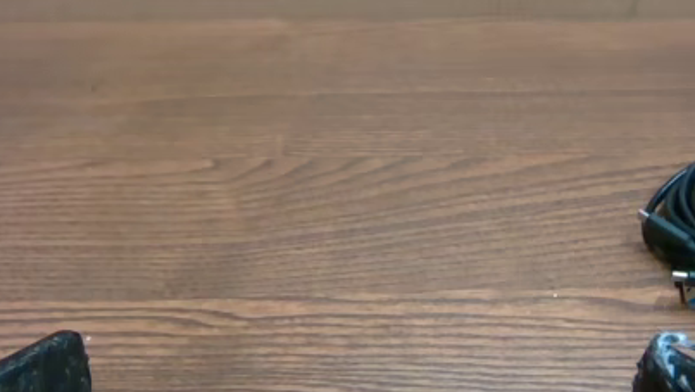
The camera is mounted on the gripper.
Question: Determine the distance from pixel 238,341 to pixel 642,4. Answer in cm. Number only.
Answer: 54.5

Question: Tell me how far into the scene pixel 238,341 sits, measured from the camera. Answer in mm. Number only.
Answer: 270

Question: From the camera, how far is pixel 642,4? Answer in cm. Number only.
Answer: 57.1

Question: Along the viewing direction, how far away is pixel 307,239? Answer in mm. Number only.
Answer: 323

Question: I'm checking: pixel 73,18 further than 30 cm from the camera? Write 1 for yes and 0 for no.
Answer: 1

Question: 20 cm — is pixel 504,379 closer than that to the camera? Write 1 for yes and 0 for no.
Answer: 0

